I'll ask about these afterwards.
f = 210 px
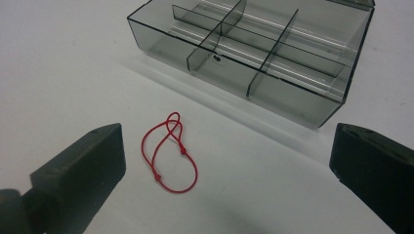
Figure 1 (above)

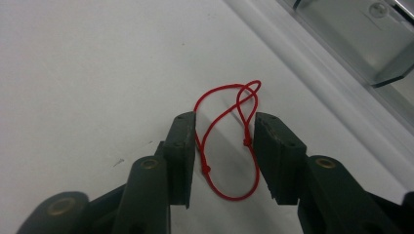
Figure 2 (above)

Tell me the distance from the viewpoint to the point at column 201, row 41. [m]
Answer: 0.122
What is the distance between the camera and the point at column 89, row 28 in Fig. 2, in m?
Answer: 0.123
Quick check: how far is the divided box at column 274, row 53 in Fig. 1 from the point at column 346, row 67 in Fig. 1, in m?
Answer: 0.062
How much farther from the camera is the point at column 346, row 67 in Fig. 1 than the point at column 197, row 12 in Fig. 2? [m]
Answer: 0.042
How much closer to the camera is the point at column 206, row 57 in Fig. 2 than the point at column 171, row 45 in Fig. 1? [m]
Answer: 0.060
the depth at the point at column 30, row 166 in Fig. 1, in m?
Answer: 0.160
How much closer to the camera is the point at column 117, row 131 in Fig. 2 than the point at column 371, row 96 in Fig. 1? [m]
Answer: 0.077
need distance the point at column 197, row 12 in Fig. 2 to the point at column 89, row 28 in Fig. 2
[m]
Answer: 0.064
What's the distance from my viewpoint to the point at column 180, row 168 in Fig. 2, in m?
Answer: 0.068
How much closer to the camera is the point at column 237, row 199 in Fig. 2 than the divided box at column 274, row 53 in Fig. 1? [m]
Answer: 0.094
